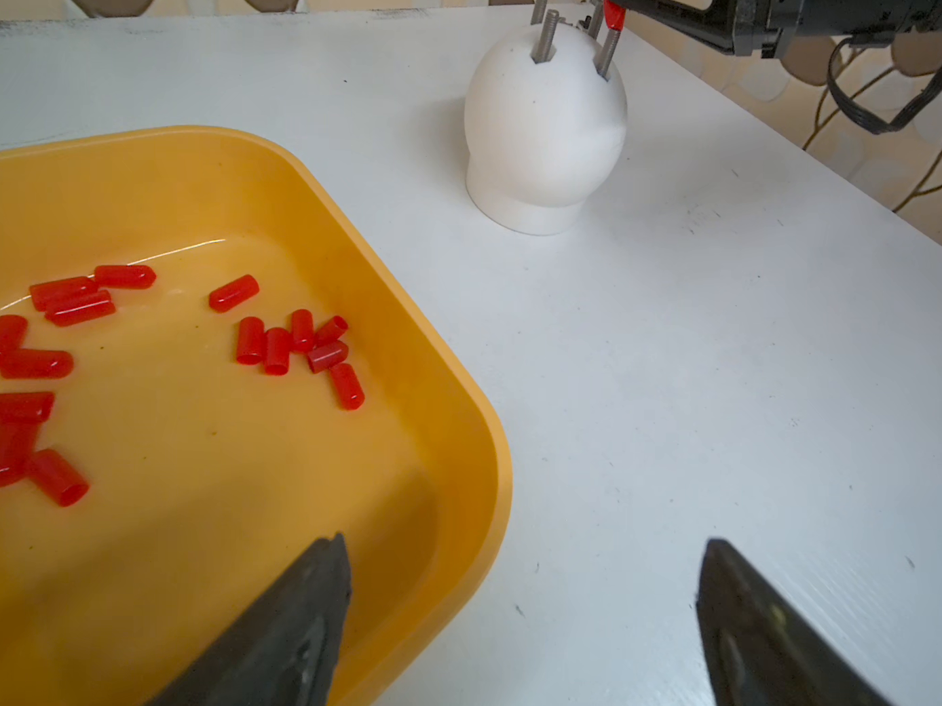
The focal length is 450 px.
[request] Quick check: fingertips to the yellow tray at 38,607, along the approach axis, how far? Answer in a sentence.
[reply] Only counting the approach direction, the yellow tray at 38,607 is forward of the fingertip plane by 3.3 cm.
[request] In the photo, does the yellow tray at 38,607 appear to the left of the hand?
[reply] Yes.
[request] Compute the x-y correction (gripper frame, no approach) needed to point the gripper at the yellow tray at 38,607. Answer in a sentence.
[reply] The in-plane displacement from the gripper axis to the yellow tray at 38,607 amounts to 16.8 cm to the left and 7.0 cm down.
